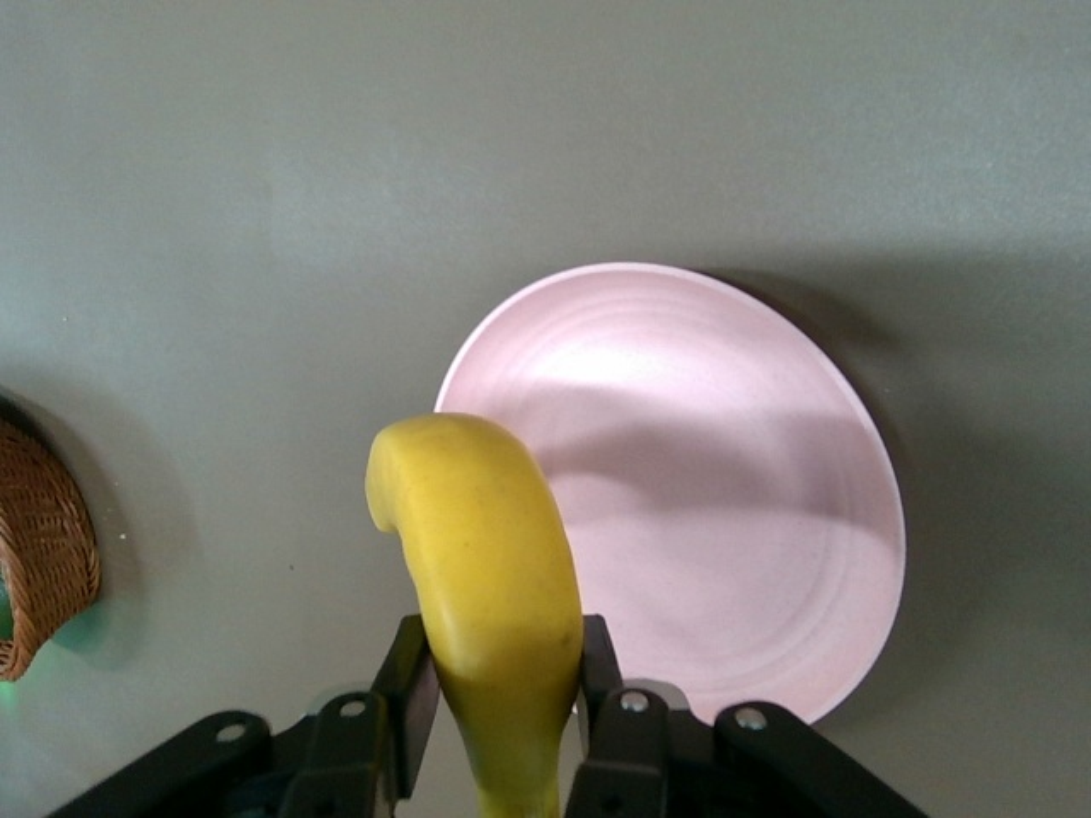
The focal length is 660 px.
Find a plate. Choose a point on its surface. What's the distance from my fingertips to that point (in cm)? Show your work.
Where the fingertips would meet: pixel (506, 651), depth ≈ 16.4 cm
Plate: pixel (710, 452), depth ≈ 25.7 cm
Forward = object depth - fingertip depth = 25.7 - 16.4 = 9.3 cm
Right of the fingertips ≈ 7.3 cm
Down from the fingertips ≈ -4.4 cm
Distance = √(forward² + right² + down²) = √(9.3² + 7.3² + (-4.4)²) = 12.6 cm
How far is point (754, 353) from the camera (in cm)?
23.5
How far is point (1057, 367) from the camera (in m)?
0.200
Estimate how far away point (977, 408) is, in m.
0.213
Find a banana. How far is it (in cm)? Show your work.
Pixel: (452, 481)
Opposite edges: (428, 414), (556, 763)
Span in pixels = √((556 - 428)² + (763 - 414)²) = 372 px
Physical span ≈ 8.7 cm
Distance from the camera = focal length · physical span / span in pixels = 660 · 8.7 / 372 = 15.4 cm
